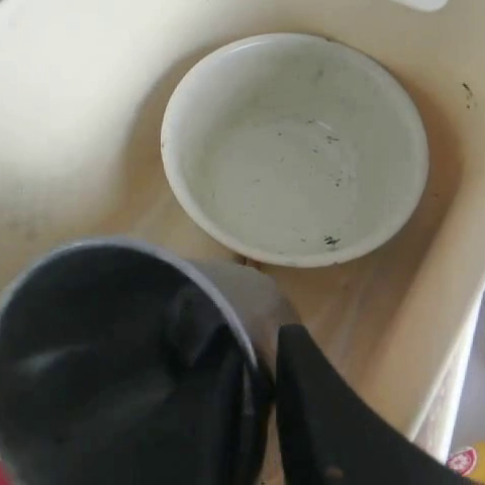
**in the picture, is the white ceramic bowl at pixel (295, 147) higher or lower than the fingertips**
higher

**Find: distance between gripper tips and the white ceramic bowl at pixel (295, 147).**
18.9 cm

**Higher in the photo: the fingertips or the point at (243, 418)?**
the fingertips

